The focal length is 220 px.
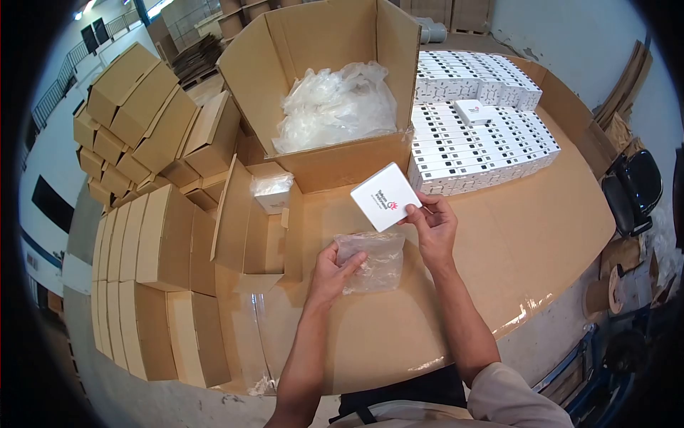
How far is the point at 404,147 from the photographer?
0.443m

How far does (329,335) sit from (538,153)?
0.696 metres

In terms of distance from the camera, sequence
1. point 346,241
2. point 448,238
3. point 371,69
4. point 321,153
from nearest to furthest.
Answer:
point 448,238, point 346,241, point 321,153, point 371,69

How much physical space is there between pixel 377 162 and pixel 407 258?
21.4cm

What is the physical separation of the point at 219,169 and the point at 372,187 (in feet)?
1.216

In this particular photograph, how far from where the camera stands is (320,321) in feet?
1.109

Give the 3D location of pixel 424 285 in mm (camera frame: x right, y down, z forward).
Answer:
(141, 178, 415)

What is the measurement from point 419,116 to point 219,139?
0.499m

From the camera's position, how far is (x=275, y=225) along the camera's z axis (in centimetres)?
49.1

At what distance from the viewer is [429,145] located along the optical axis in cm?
47.3

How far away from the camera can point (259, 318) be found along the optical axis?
0.386 m

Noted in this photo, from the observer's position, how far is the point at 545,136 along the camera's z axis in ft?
1.571

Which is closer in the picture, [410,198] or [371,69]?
[410,198]

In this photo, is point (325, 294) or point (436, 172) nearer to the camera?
point (325, 294)

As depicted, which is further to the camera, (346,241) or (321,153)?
(321,153)

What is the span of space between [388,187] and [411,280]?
0.211 meters

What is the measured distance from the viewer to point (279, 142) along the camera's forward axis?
43.1cm

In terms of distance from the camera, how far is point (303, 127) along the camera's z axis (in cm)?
47.7

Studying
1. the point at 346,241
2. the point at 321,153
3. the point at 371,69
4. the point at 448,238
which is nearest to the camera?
the point at 448,238

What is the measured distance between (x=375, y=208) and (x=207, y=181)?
0.420m

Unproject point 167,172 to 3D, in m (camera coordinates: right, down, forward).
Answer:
(-0.458, -0.065, 0.381)

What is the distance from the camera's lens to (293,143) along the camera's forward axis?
0.458 meters

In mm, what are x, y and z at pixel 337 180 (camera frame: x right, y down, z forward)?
(-46, -45, 513)
